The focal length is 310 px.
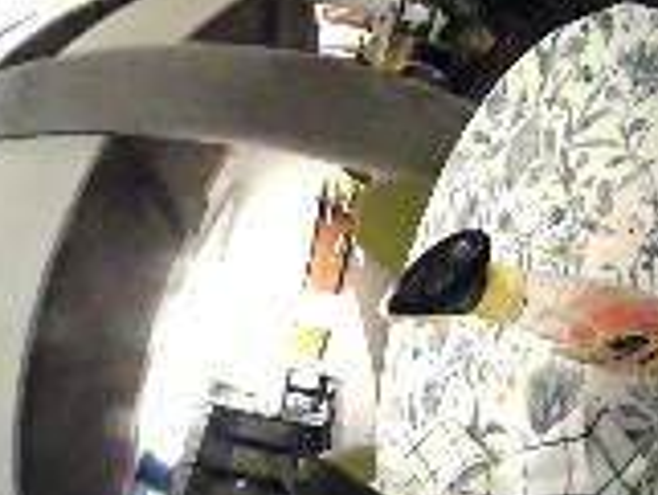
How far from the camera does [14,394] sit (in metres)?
1.024

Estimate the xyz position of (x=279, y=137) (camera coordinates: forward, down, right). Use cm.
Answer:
(169.4, -61.4, -25.7)

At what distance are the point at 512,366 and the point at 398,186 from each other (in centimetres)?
124.0

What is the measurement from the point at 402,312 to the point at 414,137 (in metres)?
1.639

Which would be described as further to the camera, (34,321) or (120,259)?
(120,259)

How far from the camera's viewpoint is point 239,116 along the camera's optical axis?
1.633 metres

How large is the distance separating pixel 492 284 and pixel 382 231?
134.7 centimetres

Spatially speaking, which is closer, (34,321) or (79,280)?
(34,321)

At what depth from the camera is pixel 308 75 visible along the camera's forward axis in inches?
61.07

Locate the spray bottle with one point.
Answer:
(606, 325)

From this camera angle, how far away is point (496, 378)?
0.364 metres

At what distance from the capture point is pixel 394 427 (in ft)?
1.961

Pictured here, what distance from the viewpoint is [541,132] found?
39.9 centimetres

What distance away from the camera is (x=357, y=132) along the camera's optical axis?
5.412 feet

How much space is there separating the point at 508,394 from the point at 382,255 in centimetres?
115.1

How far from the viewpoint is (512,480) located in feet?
0.783

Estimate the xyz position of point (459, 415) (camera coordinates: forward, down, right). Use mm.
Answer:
(407, 243, 206)

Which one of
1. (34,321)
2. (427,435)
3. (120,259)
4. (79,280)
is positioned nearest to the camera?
(427,435)
